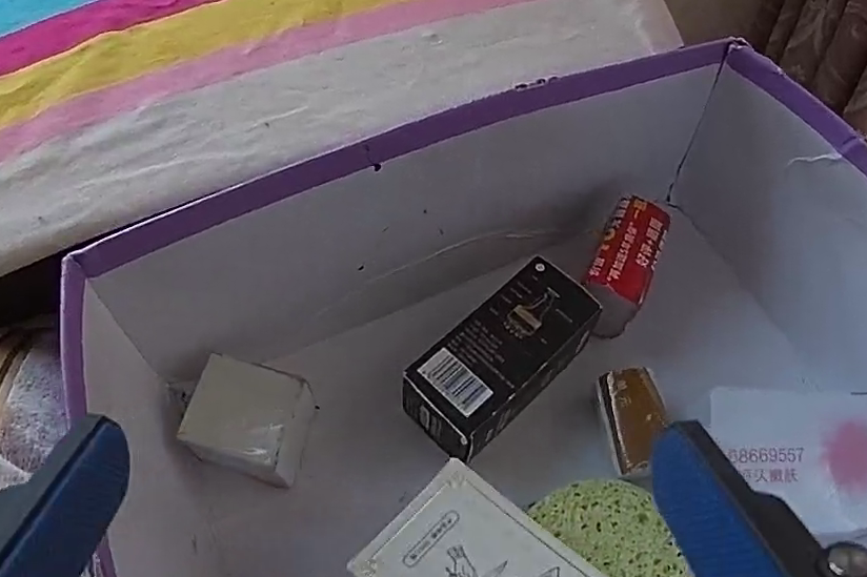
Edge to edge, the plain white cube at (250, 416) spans 5 cm.
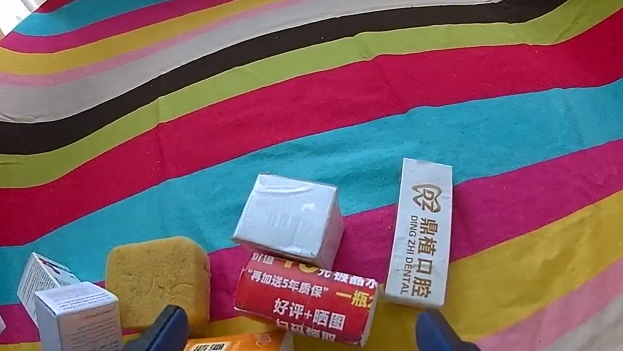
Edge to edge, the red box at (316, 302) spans 3 cm.
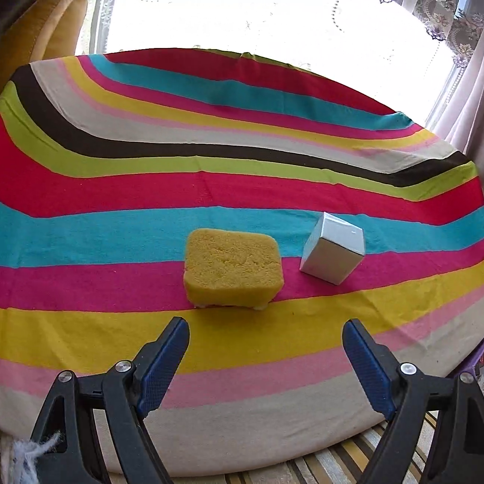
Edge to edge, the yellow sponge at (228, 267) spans 6 cm.
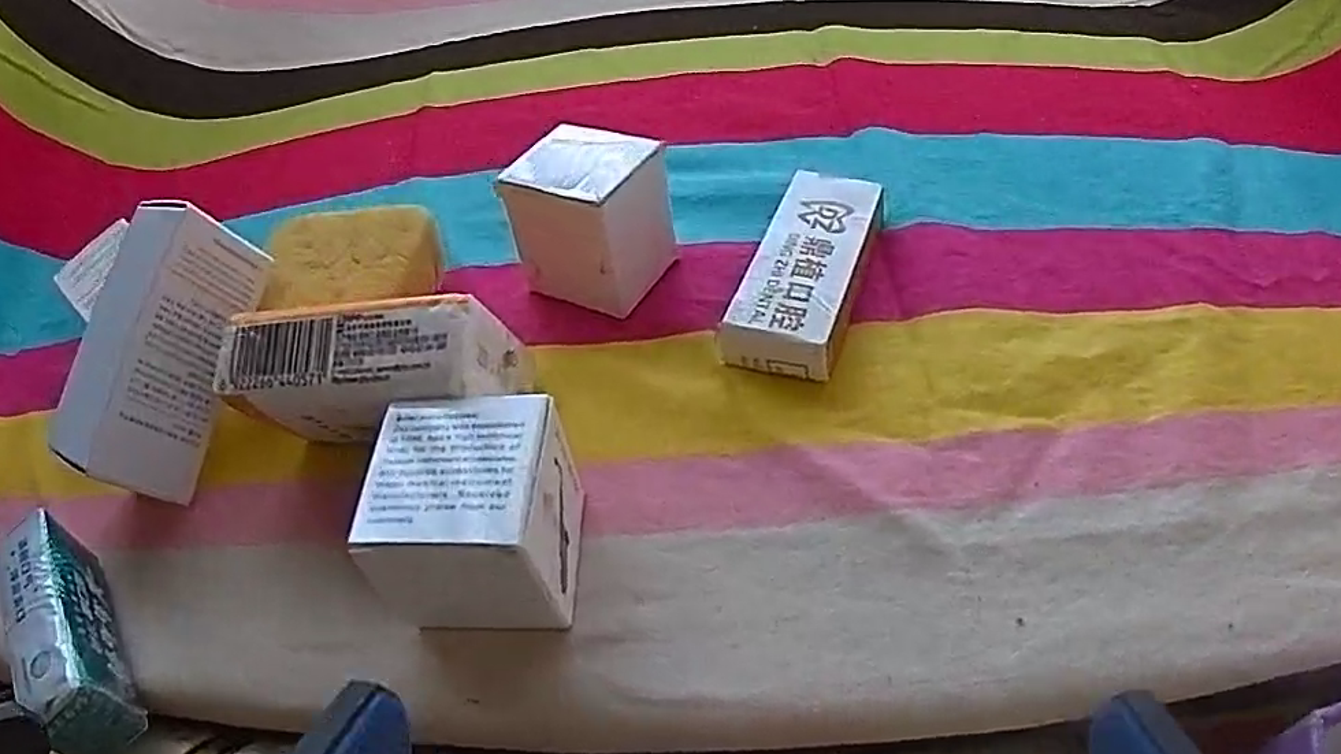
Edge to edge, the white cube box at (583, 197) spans 5 cm.
